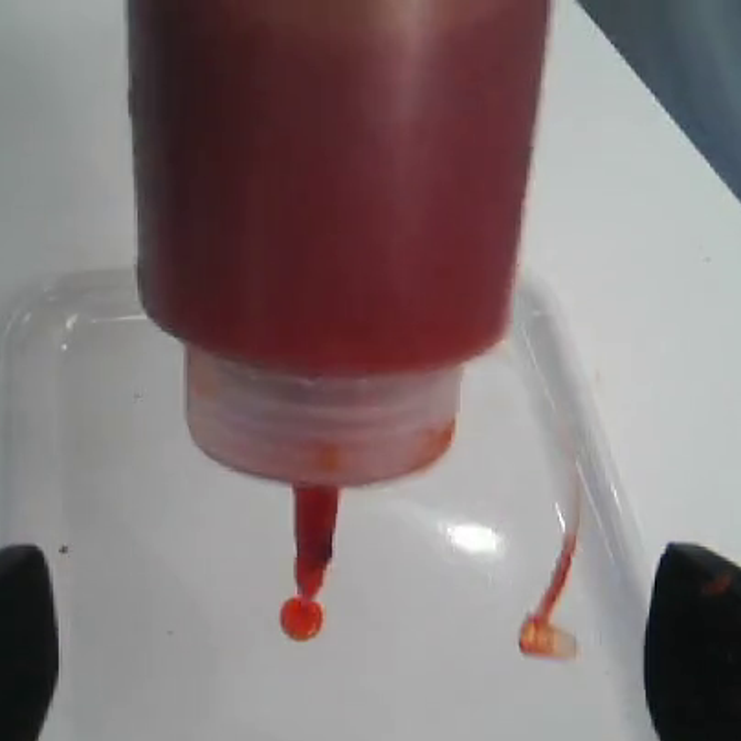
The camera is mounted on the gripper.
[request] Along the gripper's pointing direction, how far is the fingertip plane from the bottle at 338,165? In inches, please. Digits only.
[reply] 0.7
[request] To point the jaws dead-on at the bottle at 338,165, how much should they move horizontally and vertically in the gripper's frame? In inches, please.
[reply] left: 0.0, up: 2.4
